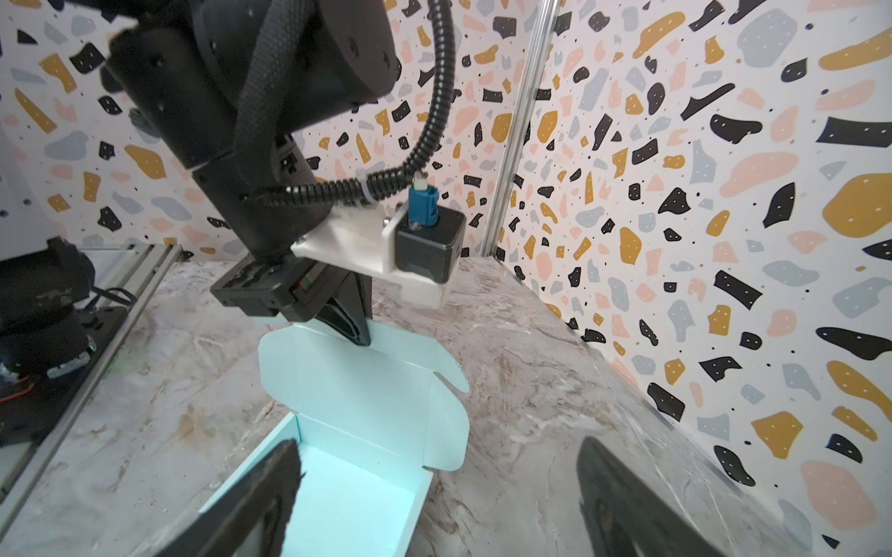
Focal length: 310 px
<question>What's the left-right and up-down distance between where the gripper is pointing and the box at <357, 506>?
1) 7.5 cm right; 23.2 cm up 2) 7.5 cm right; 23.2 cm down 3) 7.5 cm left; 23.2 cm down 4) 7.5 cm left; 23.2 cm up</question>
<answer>3</answer>
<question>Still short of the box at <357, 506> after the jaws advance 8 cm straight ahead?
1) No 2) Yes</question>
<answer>2</answer>
